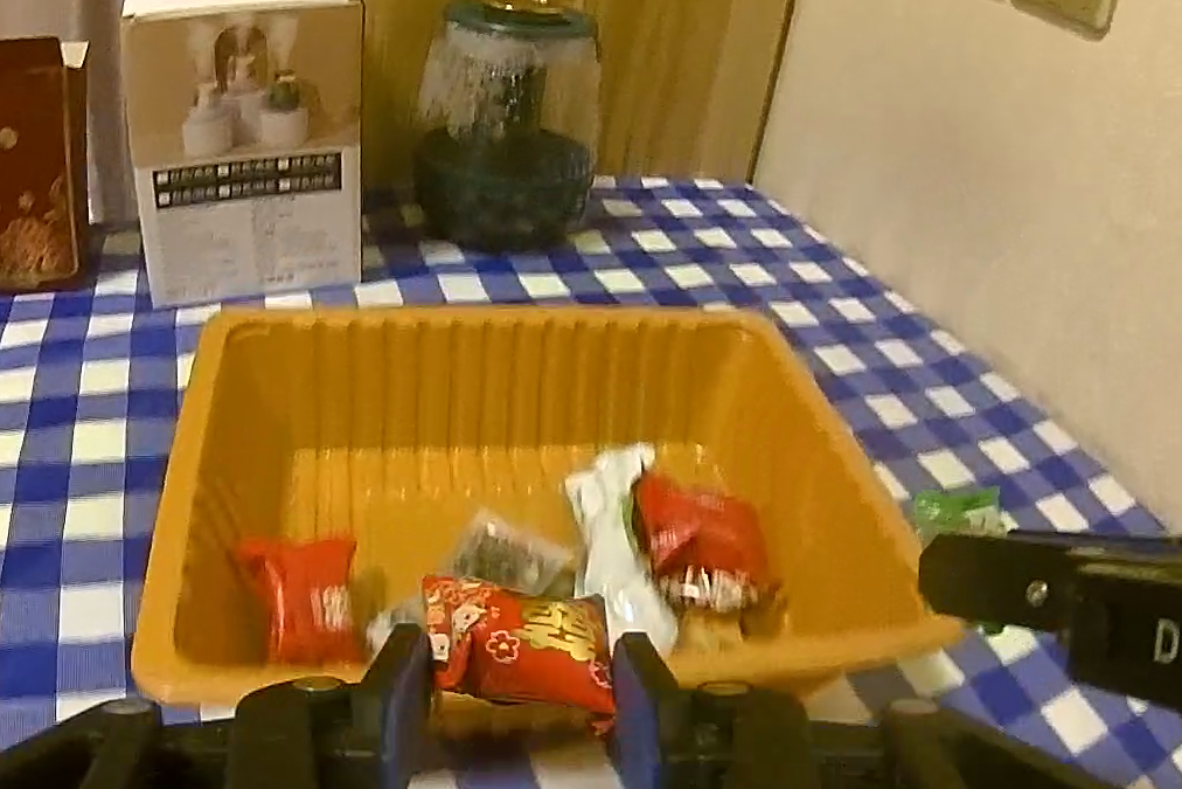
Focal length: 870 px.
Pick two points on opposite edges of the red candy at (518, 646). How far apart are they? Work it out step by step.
Physical span ≈ 2.0 cm
Endpoints: (510, 700), (527, 597)
Apparent span = √((527 − 510)² + (700 − 597)²) = 104 px
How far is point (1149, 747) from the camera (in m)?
0.298
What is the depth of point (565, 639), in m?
0.153
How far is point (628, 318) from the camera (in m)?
0.405
